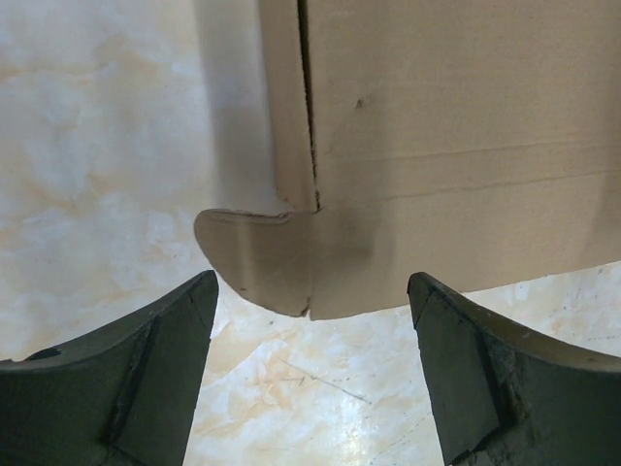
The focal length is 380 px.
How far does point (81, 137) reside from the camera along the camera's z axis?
0.562 ft

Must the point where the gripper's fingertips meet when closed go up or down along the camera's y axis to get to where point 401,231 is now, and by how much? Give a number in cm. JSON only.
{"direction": "up", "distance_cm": 2.0}

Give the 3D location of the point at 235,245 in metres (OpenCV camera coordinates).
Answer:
(-0.034, 0.005, 0.160)

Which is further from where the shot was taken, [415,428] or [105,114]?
[415,428]

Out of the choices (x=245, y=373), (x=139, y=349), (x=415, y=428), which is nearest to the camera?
(x=139, y=349)

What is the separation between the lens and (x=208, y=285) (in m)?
0.136

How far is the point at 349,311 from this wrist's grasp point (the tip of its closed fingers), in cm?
2.9

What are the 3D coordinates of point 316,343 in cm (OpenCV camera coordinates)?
(0.1, 6.8, 23.7)

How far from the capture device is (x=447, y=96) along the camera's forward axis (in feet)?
0.501

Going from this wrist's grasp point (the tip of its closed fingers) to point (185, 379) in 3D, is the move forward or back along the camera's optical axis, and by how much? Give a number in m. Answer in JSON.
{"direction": "back", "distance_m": 0.036}

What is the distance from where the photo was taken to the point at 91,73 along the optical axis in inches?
6.56

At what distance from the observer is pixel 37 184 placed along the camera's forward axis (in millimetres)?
171

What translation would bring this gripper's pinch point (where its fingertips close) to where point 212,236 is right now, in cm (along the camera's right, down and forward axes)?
(-4.6, -1.8, 1.9)

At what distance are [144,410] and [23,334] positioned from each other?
144 millimetres

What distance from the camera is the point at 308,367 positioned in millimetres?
239

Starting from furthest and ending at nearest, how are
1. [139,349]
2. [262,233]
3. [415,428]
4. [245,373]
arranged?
[415,428] → [245,373] → [262,233] → [139,349]

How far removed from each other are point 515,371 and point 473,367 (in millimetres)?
20

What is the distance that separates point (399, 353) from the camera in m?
0.258

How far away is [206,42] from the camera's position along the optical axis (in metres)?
0.177

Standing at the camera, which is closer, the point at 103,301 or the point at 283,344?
the point at 103,301

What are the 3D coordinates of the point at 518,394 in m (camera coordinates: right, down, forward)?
(0.038, 0.030, 0.071)

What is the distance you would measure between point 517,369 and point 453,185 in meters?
0.107

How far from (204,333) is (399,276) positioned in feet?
0.285

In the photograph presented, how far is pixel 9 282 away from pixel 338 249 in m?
0.157

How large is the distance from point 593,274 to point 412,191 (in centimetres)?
23.2

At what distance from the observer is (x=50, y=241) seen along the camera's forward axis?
0.178 m

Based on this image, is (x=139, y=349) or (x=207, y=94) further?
(x=207, y=94)
